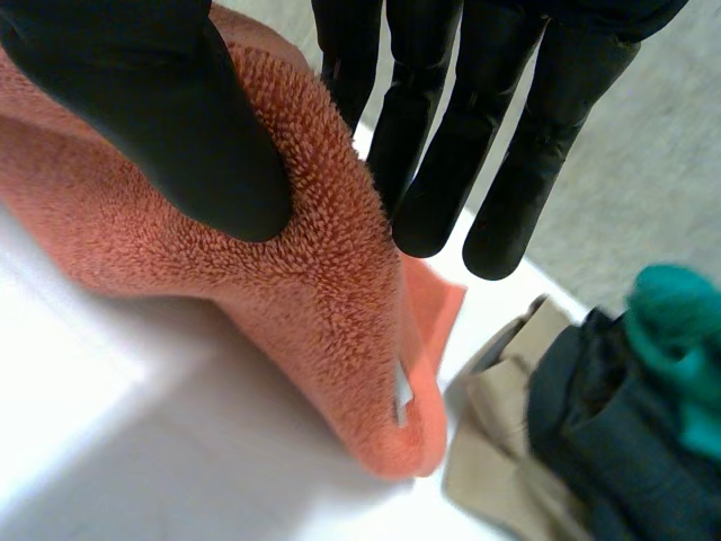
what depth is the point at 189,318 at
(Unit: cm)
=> approximately 21.6 centimetres
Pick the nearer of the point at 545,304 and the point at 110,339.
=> the point at 110,339
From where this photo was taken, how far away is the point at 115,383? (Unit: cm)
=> approximately 18.0 centimetres
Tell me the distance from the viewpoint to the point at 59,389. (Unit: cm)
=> approximately 16.7 centimetres
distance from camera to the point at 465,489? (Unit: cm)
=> approximately 23.2 centimetres
